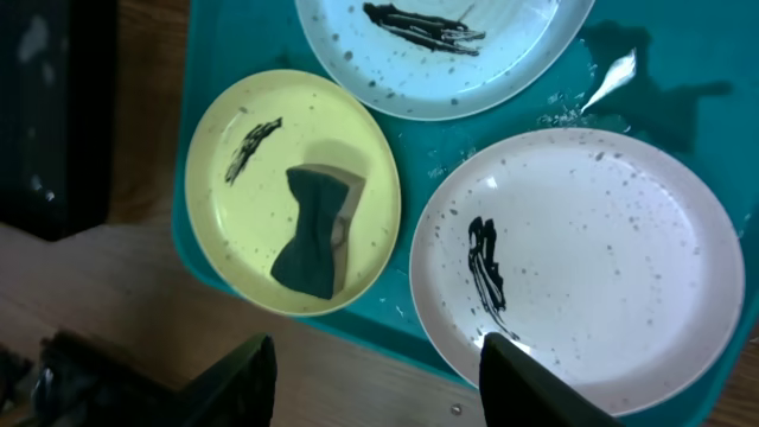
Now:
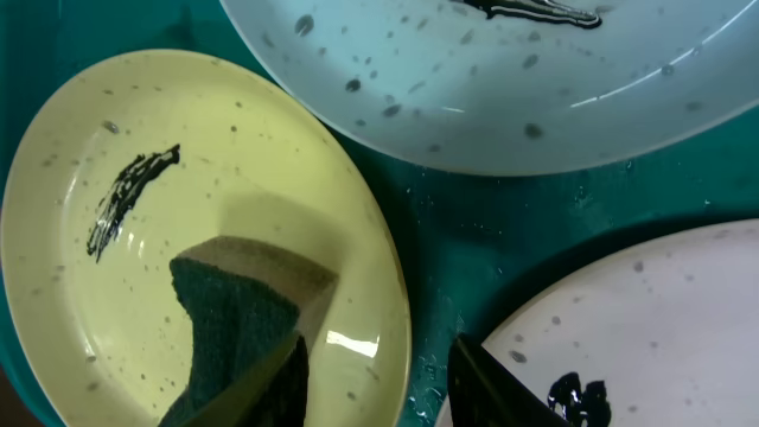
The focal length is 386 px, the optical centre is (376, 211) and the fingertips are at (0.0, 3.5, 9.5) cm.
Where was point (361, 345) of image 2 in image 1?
[378, 215]
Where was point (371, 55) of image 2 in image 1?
[380, 69]
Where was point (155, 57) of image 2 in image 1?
[276, 73]
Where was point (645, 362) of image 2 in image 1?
[509, 207]
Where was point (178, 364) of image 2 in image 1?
[277, 239]
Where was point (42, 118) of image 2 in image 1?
[212, 106]
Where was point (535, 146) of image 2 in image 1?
[455, 108]
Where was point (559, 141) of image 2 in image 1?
[464, 105]
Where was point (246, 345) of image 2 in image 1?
[323, 204]
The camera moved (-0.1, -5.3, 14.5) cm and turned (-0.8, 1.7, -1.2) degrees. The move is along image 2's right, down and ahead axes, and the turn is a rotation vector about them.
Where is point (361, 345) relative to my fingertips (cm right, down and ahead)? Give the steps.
In image 1: (378, 215)
Lens distortion: small
Without the rotation = (378, 215) rotated by (0.8, -1.7, 1.2) degrees = (367, 210)
Shift in y = 210 - 345 = -135 px
Pixels from centre = 210 - 211 = -1 px
Depth = (focal length · move down - pixels from centre · move ahead) / shift = (386 · (-5.3) - (-1) · 14.5) / (-135) = (-2045.8 - (-14.5)) / (-135) = -2031.3 / (-135) = 15.0 cm
Right of the camera = (x - centre x) · depth / focal length = (361 - 376) · 15.0 / 386 = -0.6 cm
Down from the camera = (y - centre y) · depth / focal length = (345 - 211) · 15.0 / 386 = 5.2 cm
From the fingertips = (right, down, depth) - fingertips = (-0.6, 5.2, 15.0) - (0.0, 3.5, 9.5) = (-0.6, 1.7, 5.5) cm
Between the fingers? no
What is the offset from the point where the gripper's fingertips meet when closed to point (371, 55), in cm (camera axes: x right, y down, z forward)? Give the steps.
In image 1: (380, 69)
Lens distortion: small
Without the rotation = (380, 69) rotated by (0.8, -1.7, 1.2) degrees = (372, 63)
Shift in y = 63 - 55 = 8 px, too small to triangulate
Estimated depth ≈ 12.9 cm
Right of the camera = (x - centre x) · depth / focal length = (371 - 376) · 12.9 / 386 = -0.2 cm
Down from the camera = (y - centre y) · depth / focal length = (55 - 211) · 12.9 / 386 = -5.2 cm
From the fingertips = (right, down, depth) - fingertips = (-0.2, -5.2, 12.9) - (0.0, 3.5, 9.5) = (-0.2, -8.7, 3.4) cm
Between the fingers? no
